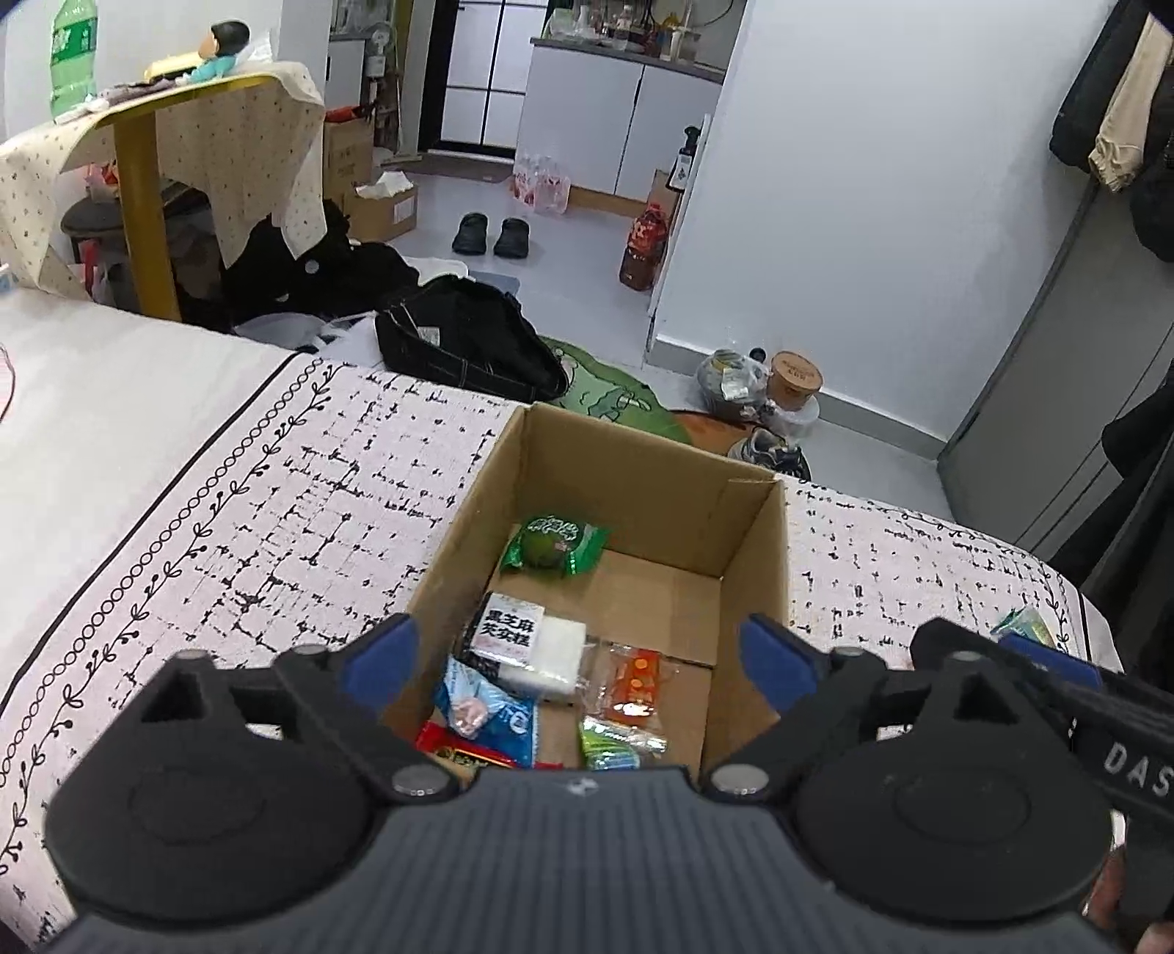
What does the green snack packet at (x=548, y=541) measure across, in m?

0.031

